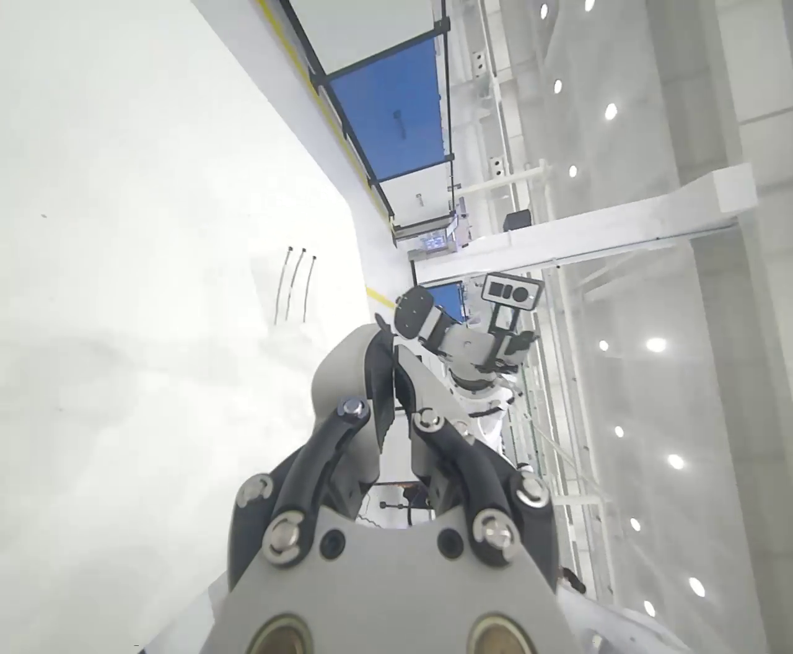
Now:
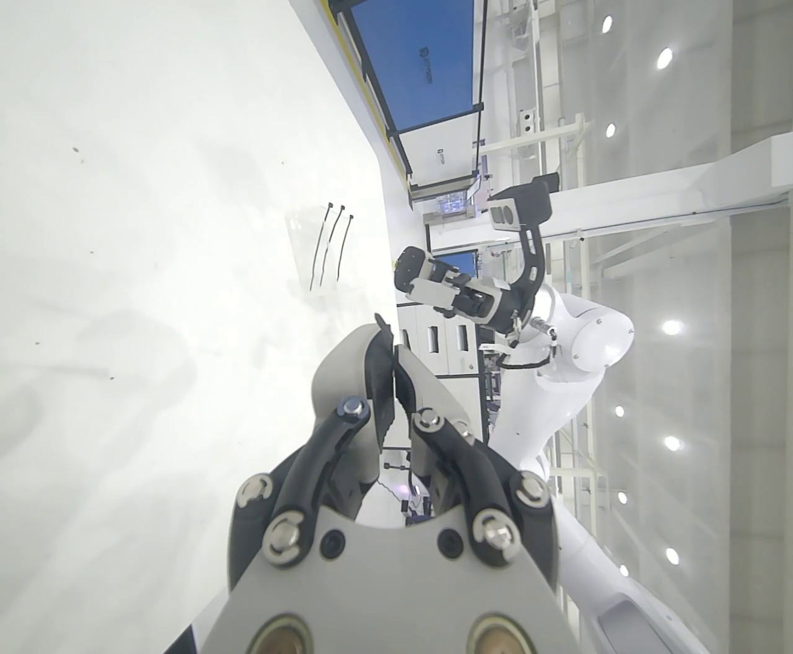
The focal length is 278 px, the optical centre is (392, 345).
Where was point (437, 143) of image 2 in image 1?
[415, 189]
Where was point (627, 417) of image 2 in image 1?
[627, 437]
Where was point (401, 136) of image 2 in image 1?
[382, 184]
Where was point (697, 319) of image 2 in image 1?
[679, 336]
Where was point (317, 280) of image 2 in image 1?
[282, 315]
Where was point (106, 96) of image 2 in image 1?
[74, 172]
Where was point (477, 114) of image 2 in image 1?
[449, 163]
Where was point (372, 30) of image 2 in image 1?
[348, 97]
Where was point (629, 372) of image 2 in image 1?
[622, 391]
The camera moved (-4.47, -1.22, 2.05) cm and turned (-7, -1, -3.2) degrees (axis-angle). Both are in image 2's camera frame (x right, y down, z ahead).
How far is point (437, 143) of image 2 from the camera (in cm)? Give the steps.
Same point in image 1: (415, 189)
Lens distortion: small
Without the rotation = (415, 189) rotated by (7, 1, 3.2) degrees = (432, 142)
Disparity in x = 432 − 437 = -5 px, too small to triangulate
Depth ≈ 293.3 cm
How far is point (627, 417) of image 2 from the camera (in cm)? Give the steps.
Same point in image 1: (627, 437)
Lens distortion: small
Without the rotation = (627, 437) rotated by (7, 1, 3.2) degrees = (623, 414)
Disparity in x = 623 − 627 = -4 px, too small to triangulate
Depth ≈ 375.4 cm
